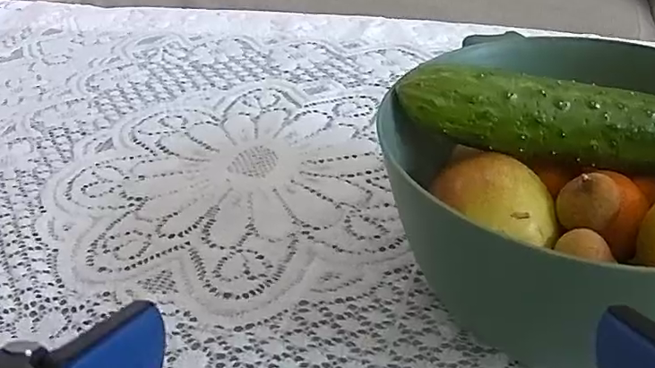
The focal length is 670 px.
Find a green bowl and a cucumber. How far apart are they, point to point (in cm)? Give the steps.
Green bowl: pixel (572, 309), depth ~ 19.8 cm
Cucumber: pixel (558, 121), depth ~ 28.2 cm
Gap in the image plane ~ 6.4 cm
Depth gap = 28.2 - 19.8 = 8.4 cm
Total distance = sqrt(gap in the image plane**2 + depth gap**2) = sqrt(6.4**2 + 8.4**2) = 10.6 cm
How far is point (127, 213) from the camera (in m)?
0.35
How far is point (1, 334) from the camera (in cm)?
26.5
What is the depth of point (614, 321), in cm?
12.5
